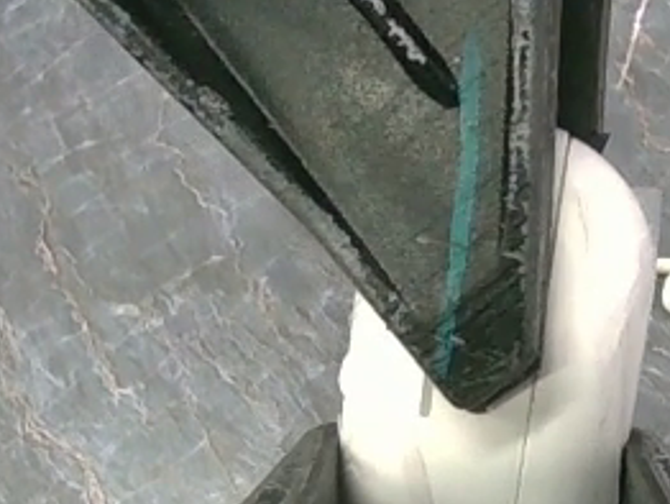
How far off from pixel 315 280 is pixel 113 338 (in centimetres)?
7.2

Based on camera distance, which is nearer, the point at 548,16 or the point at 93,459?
the point at 548,16

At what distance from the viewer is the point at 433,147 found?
0.379ft

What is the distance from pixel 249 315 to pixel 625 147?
15.5 centimetres

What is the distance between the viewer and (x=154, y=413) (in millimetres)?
346

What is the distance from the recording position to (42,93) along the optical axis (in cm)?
42.9

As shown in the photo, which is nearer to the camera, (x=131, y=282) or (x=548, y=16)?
(x=548, y=16)

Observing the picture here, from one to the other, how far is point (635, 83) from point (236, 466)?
0.214 m

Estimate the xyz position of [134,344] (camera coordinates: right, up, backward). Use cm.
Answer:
(-6.8, -3.3, -36.1)

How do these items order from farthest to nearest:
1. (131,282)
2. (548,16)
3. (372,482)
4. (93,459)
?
(131,282)
(93,459)
(372,482)
(548,16)

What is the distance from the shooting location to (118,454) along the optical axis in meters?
0.340

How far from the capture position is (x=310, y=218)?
12.1 centimetres

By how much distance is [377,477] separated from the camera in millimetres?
131

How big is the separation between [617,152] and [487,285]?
277 millimetres

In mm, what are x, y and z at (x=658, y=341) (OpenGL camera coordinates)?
(111, -31, -331)

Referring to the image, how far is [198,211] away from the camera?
388 mm

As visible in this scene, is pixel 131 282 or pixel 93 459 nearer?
pixel 93 459

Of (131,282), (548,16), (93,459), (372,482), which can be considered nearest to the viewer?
(548,16)

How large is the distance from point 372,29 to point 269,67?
14 millimetres

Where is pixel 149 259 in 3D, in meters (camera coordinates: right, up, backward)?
(-0.065, -0.003, -0.379)

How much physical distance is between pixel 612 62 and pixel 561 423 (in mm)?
304

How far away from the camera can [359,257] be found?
0.396ft

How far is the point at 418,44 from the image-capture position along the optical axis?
0.373 ft
